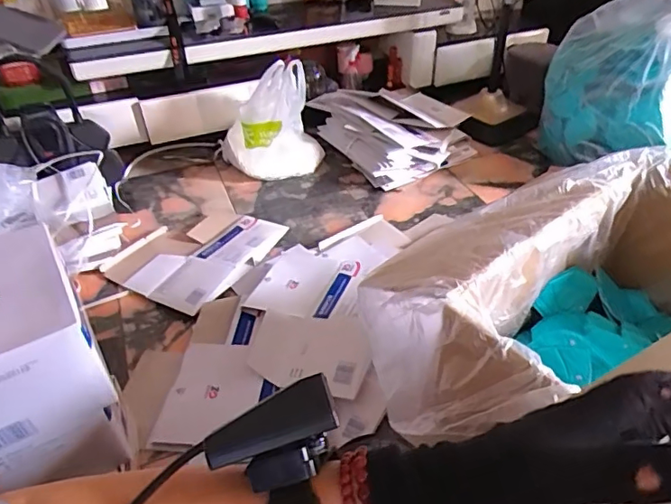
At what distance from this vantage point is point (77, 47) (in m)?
1.676

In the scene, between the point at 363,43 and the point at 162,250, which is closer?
the point at 162,250

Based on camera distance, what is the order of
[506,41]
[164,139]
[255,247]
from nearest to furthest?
[255,247] → [164,139] → [506,41]

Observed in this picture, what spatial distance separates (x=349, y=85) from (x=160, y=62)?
75.2cm

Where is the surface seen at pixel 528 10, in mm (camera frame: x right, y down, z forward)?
(917, -1142, 2467)

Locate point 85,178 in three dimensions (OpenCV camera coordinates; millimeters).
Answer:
(-760, -223, 1618)

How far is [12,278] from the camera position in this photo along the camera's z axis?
2.429 feet

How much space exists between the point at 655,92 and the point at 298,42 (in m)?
1.190

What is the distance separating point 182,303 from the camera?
1.376 meters

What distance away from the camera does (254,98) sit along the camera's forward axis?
1.838 meters

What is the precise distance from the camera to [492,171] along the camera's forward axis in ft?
6.215

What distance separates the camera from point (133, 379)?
3.941ft

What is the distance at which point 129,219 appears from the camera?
1.585 metres

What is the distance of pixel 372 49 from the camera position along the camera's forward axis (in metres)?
2.069

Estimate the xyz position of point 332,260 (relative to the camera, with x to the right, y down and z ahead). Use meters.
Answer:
(-0.008, 0.024, 1.483)

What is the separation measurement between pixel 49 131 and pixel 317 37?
3.149 feet

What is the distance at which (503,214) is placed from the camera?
0.848 meters

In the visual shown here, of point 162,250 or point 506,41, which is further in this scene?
point 506,41

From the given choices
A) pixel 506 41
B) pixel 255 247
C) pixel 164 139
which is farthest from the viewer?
pixel 506 41

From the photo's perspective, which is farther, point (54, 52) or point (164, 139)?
point (164, 139)

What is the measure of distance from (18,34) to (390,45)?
4.234 feet

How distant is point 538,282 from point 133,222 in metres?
1.190

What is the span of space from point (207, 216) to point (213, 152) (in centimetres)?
37.4
